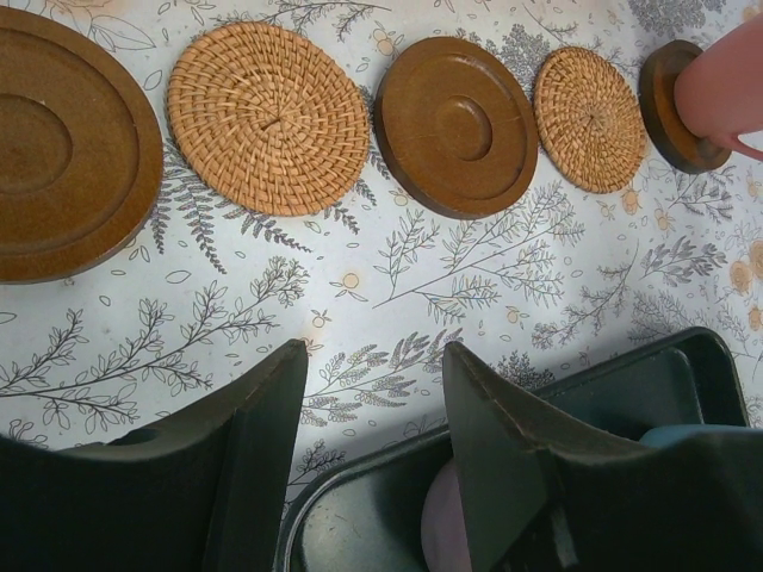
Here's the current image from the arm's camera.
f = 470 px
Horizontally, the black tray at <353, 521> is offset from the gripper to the left.
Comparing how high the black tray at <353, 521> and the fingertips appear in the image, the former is lower.
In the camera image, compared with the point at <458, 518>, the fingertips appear higher.
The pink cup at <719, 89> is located 13.6 inches from the end effector's fingertips.
